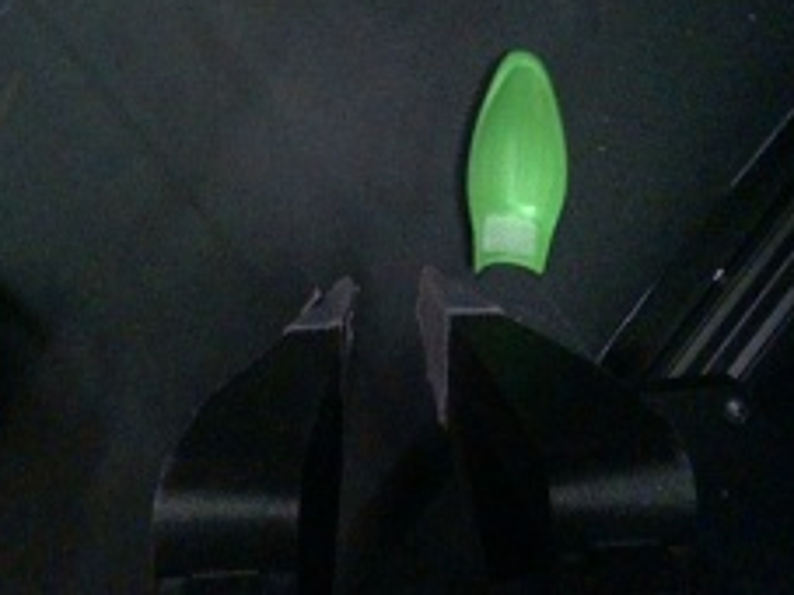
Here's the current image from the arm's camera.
Is a rightward sweep from the image centre the one that risks meeting the corn husk?
Answer:
Yes.
If only the left half of the picture were kept, would the corn husk be cropped out?
Answer:
Yes.
